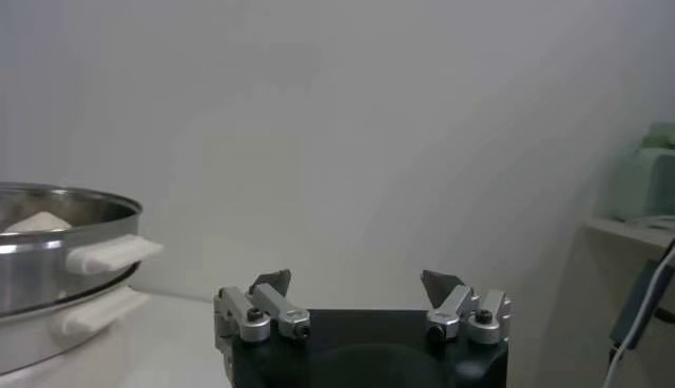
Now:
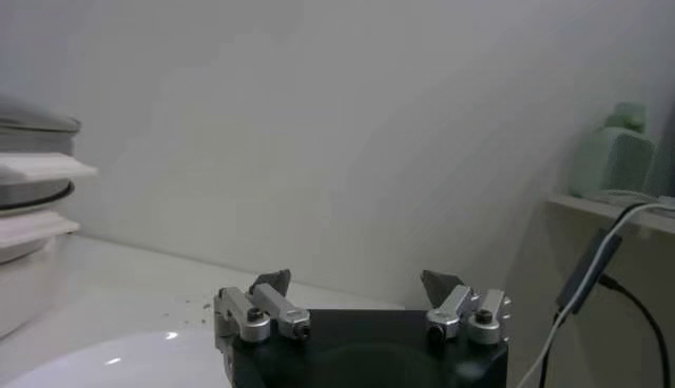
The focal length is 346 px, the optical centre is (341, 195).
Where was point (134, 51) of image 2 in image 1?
[179, 120]
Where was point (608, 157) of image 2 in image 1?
[648, 181]
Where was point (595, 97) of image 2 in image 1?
[627, 120]
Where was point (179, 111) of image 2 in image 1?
[222, 170]
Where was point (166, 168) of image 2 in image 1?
[212, 223]
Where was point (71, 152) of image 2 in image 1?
[137, 230]
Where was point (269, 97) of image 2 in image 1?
[303, 150]
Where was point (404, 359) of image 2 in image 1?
on the gripper
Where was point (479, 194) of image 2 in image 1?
[516, 225]
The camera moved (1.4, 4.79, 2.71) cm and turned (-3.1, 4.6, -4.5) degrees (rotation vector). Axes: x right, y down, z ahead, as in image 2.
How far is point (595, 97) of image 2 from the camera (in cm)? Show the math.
Same point in image 1: (627, 120)
Lens distortion: small
Corrected for the turn = (627, 120) rotated by (3.1, -4.6, 4.5) degrees = (591, 126)
Disparity in y = 126 - 97 = 29 px
Pixels from centre = 126 - 195 = -69 px
Depth = (focal length · move down - pixels from centre · move ahead) / disparity = (346 · 4.79 - (-69) · 2.71) / 29 = (1657.34 - (-186.99)) / 29 = 1844.33 / 29 = 63.6 cm
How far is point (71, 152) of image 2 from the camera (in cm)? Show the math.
Same point in image 1: (137, 230)
Lens distortion: small
Corrected for the turn = (137, 230) rotated by (3.1, -4.6, 4.5) degrees = (97, 195)
Disparity in y = 195 - 152 = 43 px
Pixels from centre = 195 - 195 = 0 px
Depth = (focal length · move down - pixels from centre · move ahead) / disparity = (346 · 4.79 - 0 · 2.71) / 43 = (1657.34 - 0) / 43 = 1657.34 / 43 = 38.5 cm
